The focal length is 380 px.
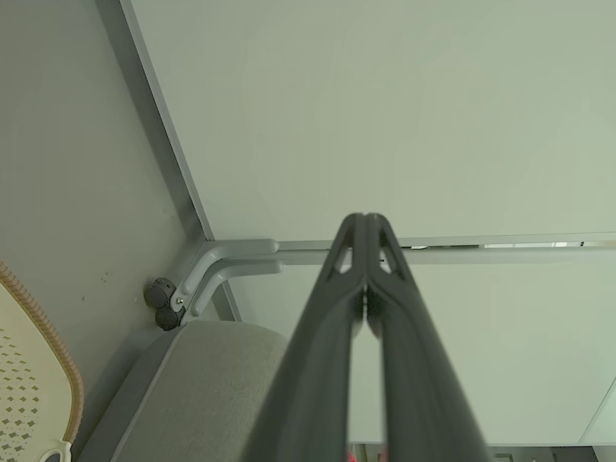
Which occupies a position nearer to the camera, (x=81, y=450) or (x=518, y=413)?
(x=81, y=450)

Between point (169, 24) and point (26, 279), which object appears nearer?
point (26, 279)

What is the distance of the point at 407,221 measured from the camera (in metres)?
0.85

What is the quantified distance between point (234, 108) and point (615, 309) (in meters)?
1.09

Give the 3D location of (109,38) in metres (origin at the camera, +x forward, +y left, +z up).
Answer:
(0.726, 0.378, 0.368)

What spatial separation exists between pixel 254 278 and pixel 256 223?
0.605 ft

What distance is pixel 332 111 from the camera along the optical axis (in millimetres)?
719

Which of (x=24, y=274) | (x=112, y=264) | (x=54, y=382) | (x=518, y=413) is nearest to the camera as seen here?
(x=54, y=382)

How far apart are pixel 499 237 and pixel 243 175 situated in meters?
0.61

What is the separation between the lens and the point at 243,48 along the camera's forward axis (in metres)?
0.67

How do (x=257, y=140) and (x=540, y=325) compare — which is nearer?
(x=257, y=140)

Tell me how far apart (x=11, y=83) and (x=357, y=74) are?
529mm

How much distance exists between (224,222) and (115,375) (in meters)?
0.38

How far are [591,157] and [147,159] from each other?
0.93m

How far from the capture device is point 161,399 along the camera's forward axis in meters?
0.64

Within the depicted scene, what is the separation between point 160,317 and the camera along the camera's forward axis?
0.86 meters

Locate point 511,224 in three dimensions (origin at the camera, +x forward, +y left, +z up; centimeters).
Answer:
(81.0, -46.6, 1.5)

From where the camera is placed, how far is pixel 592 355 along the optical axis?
1.04 metres

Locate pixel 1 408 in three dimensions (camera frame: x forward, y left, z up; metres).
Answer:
(0.474, 0.357, -0.207)

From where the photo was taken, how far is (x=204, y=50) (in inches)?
27.04

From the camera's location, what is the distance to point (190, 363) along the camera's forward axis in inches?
27.28

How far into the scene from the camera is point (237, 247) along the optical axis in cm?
95.7

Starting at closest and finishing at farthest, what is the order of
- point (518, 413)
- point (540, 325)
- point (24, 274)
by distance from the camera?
1. point (24, 274)
2. point (540, 325)
3. point (518, 413)
